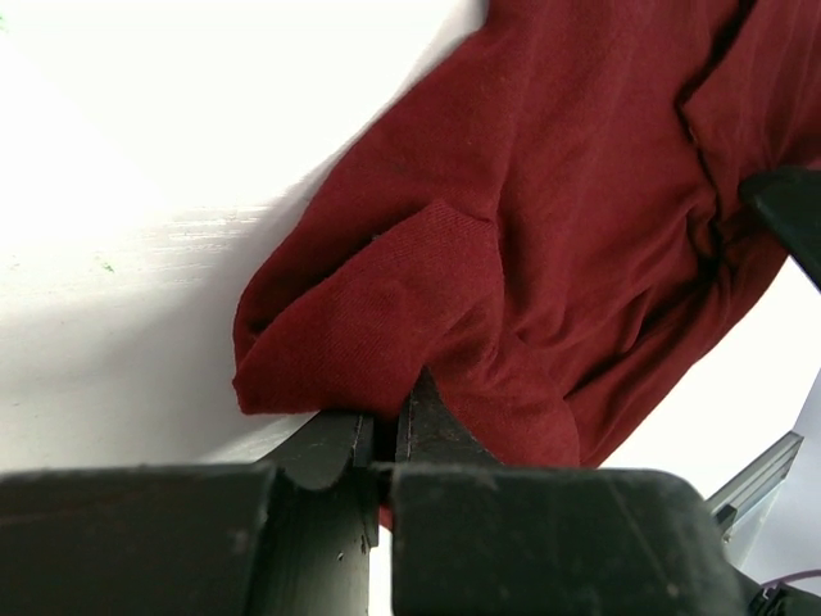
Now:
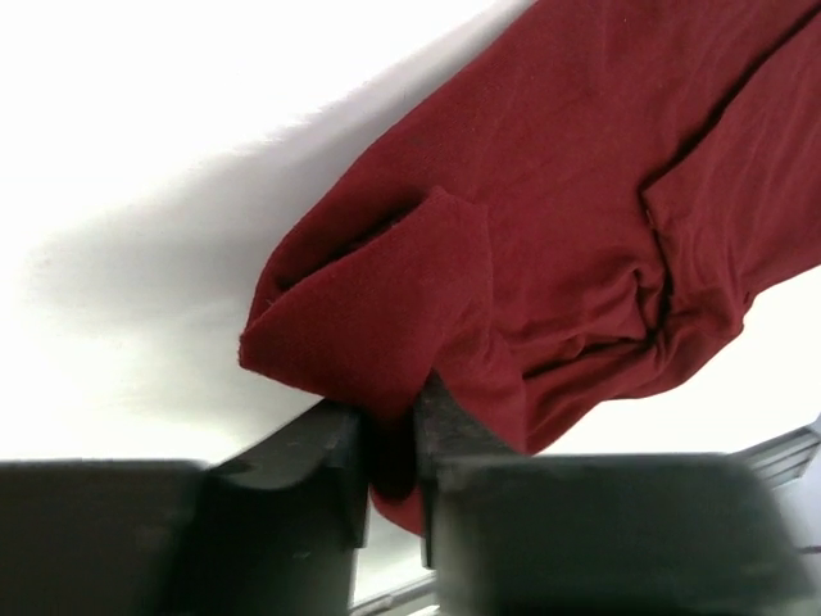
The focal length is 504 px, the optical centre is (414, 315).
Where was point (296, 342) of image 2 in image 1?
moved
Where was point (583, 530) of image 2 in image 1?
on the gripper
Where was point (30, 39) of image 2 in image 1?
out of view
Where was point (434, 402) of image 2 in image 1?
on the gripper
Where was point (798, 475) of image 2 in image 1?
[784, 474]
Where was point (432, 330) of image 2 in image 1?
moved
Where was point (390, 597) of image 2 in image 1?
out of view
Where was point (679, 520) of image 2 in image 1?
on the gripper
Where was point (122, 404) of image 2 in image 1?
out of view
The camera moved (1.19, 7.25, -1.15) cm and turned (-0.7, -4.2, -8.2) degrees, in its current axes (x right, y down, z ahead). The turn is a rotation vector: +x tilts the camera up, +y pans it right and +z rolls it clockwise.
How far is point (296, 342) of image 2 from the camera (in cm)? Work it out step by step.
Same point in image 1: it moved, so can't triangulate
Depth by eye: about 11.9 cm
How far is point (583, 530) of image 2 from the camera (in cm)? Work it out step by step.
Same point in image 1: it moves with the camera, so can't triangulate
Depth by eye: about 3.1 cm
